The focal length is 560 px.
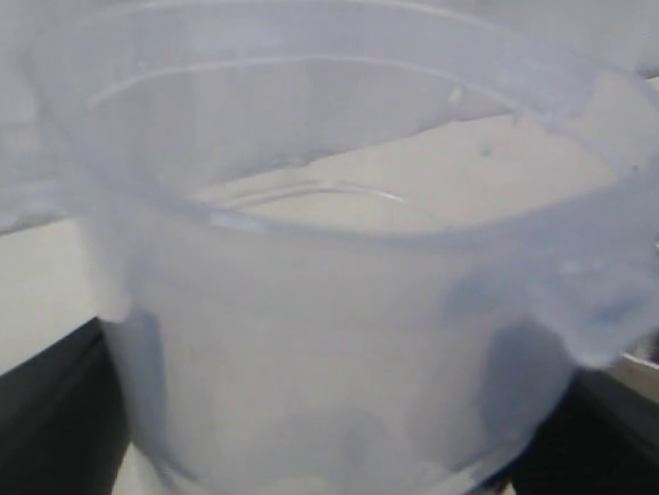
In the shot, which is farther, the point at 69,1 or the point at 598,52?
the point at 598,52

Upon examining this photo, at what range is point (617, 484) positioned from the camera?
0.269ft

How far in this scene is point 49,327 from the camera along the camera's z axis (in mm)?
306

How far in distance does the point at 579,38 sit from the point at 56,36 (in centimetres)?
48.2

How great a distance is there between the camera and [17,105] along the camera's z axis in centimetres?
34.6

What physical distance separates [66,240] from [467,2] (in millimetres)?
373

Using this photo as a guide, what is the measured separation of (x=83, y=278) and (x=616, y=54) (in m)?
0.570

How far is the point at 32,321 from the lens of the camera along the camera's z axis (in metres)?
0.310

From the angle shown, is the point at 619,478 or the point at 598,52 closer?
the point at 619,478

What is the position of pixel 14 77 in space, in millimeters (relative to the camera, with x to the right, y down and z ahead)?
(-190, -103, 338)

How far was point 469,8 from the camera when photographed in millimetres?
483

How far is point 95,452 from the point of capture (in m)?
0.095

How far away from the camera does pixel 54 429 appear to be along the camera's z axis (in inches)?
3.16

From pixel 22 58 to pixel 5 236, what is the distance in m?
0.121

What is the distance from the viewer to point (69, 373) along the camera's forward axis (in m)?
0.086

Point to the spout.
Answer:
(601, 313)

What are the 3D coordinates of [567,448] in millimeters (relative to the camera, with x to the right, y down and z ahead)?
(38, 33, 93)
